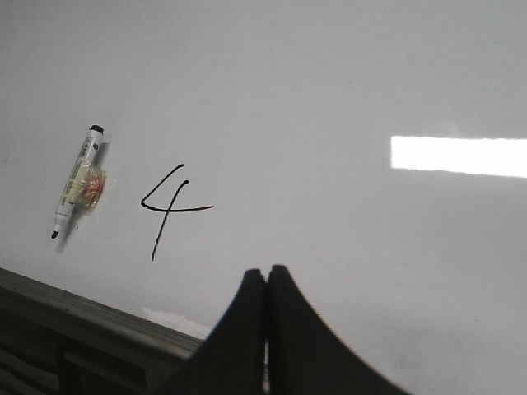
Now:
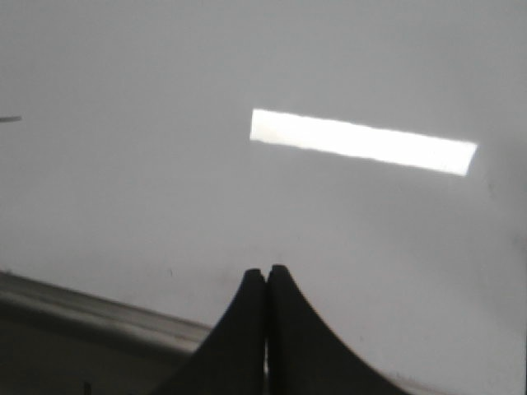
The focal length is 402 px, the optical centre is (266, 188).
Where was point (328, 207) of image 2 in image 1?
[504, 288]
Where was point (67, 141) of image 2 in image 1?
[247, 227]
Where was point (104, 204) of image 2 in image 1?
hidden
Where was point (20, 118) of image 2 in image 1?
[210, 209]
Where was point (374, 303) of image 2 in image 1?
out of view
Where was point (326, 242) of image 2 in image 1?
[507, 326]
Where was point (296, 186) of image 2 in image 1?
[465, 265]
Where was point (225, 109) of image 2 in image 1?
[381, 190]
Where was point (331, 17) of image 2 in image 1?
[483, 84]
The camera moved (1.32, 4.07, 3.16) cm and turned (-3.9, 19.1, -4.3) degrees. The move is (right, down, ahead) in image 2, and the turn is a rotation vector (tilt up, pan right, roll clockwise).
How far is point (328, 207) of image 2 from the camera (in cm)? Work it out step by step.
Match in image 1: (504, 288)
Lens distortion: small
Corrected for the turn = (504, 288) rotated by (3.9, -19.1, 4.3) degrees = (340, 260)
Parallax in y = 260 − 207 = 53 px
Pixels from centre = 260 − 188 = 72 px
Depth = (focal length × move down − pixels from centre × move ahead) / parallax = (402 × 4.07 − 72 × 3.16) / 53 = (1636.14 − 227.52) / 53 = 1408.62 / 53 = 26.6 cm
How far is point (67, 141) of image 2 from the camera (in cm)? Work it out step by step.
Match in image 1: (247, 227)
Lens distortion: small
Corrected for the turn = (247, 227) rotated by (3.9, -19.1, 4.3) degrees = (104, 194)
Parallax in y = 194 − 141 = 53 px
Pixels from centre = 194 − 188 = 6 px
Depth = (focal length × move down − pixels from centre × move ahead) / parallax = (402 × 4.07 − 6 × 3.16) / 53 = (1636.14 − 18.96) / 53 = 1617.18 / 53 = 30.5 cm
